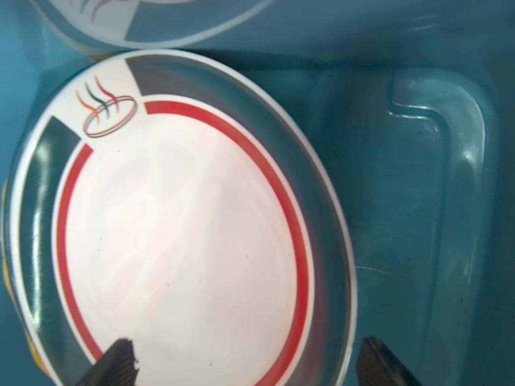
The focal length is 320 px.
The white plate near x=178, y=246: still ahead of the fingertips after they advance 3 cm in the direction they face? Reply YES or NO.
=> YES.
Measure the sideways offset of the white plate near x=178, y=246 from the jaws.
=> Roughly 3.0 cm left for the white plate near x=178, y=246.
